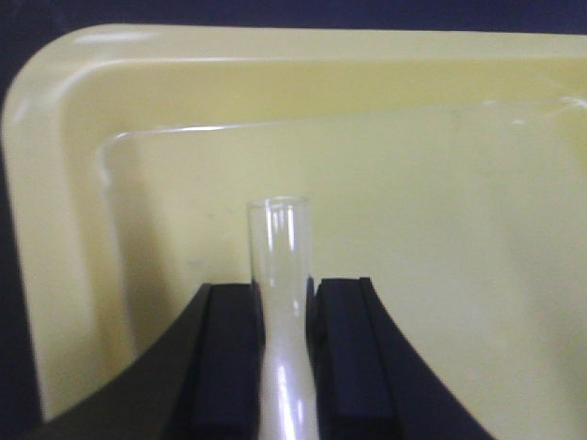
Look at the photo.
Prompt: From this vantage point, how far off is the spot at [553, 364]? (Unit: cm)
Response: 21.9

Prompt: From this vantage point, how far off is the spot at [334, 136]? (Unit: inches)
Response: 8.1

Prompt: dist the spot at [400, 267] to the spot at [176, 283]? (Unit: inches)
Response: 3.7

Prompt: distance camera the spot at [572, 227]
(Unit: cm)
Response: 25.2

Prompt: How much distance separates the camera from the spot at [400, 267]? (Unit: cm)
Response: 20.1

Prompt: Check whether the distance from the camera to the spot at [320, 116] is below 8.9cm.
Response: no

